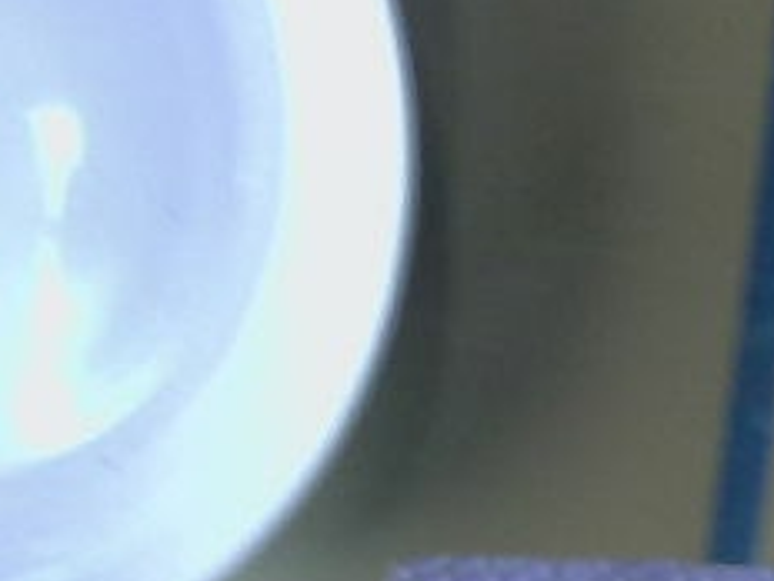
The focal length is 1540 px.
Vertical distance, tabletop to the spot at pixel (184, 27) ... 0.0 inches
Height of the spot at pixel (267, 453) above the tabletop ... 0.7 inches
